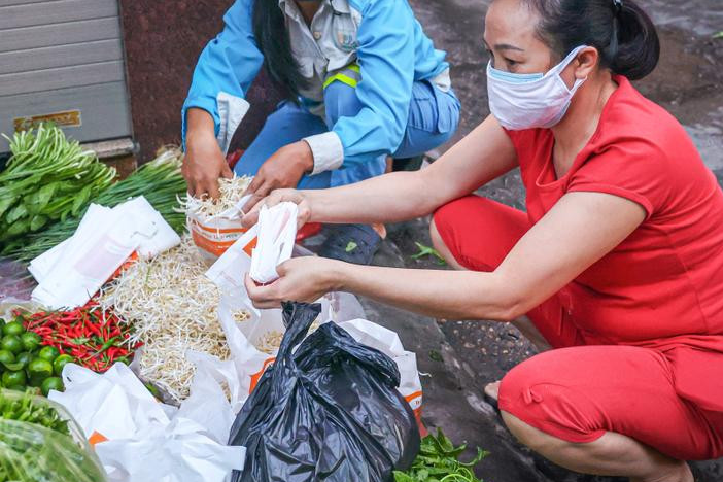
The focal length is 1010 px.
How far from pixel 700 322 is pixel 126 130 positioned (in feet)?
9.08

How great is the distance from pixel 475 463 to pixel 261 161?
5.07ft

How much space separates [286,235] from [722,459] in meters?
1.46

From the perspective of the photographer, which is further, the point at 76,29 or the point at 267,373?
the point at 76,29

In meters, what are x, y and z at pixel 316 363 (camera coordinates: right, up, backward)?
(-0.11, -0.29, -2.42)

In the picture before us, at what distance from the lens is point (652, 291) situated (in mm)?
2672

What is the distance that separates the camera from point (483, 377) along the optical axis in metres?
3.53

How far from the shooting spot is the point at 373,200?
3054 mm

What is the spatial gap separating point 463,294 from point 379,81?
1.14 meters

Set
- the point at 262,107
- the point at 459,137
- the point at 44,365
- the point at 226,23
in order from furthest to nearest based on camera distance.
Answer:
the point at 459,137, the point at 262,107, the point at 226,23, the point at 44,365

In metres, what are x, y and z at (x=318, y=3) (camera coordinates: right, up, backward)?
(-0.15, 0.82, -3.47)

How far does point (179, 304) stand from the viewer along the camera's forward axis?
309cm

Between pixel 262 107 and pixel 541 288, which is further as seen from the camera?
pixel 262 107

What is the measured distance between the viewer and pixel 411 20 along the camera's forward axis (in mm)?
3544

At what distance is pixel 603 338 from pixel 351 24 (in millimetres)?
1381

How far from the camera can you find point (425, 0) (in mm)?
7019

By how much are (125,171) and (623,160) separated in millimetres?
2719

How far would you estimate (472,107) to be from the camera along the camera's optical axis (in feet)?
18.0

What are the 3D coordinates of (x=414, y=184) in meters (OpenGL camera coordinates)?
(0.16, 0.17, -3.13)

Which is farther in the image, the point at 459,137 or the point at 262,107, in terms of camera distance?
the point at 459,137

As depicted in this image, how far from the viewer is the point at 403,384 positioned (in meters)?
2.61

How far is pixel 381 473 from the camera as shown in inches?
88.5

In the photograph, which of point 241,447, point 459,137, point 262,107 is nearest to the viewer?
point 241,447
